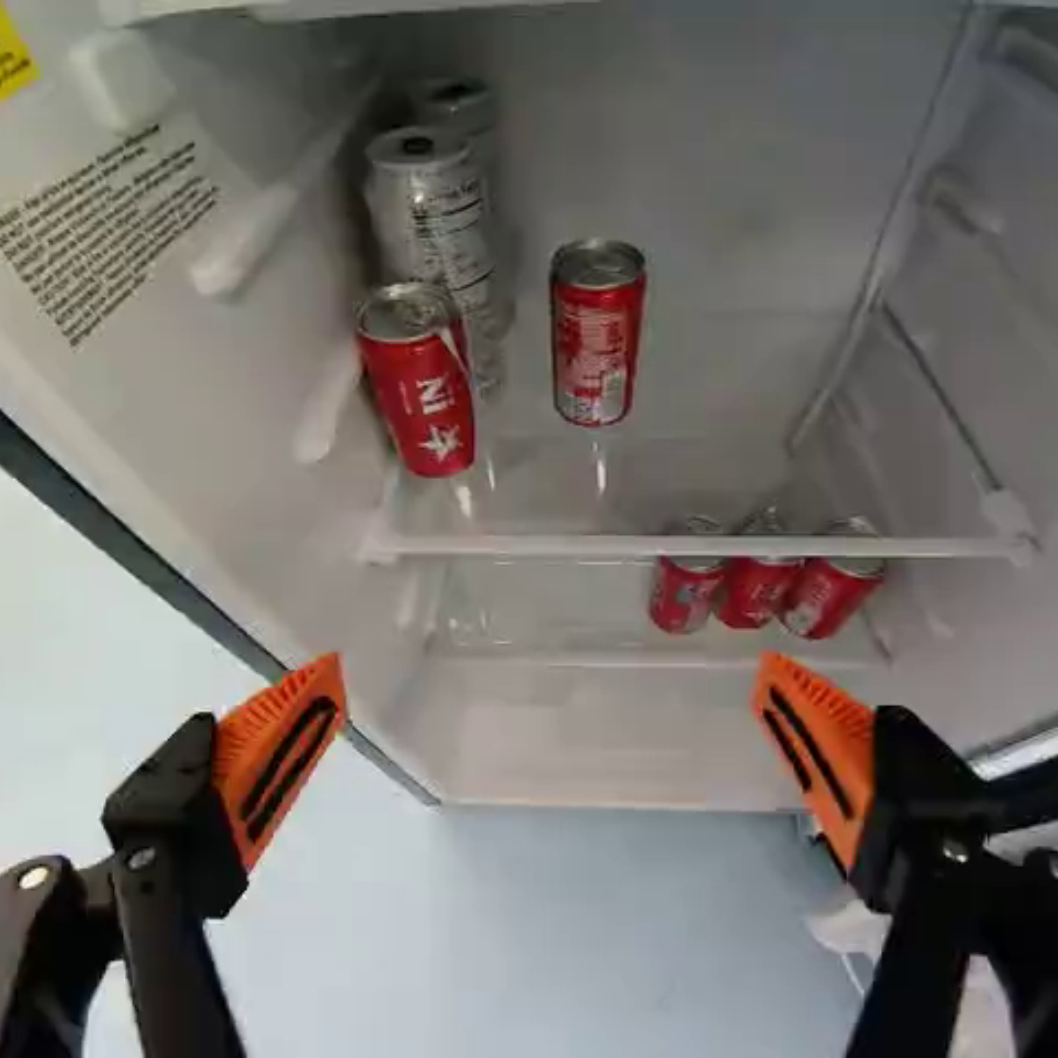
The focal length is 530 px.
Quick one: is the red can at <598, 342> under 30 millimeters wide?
No.
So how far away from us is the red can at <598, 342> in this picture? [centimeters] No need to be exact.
31 centimeters.
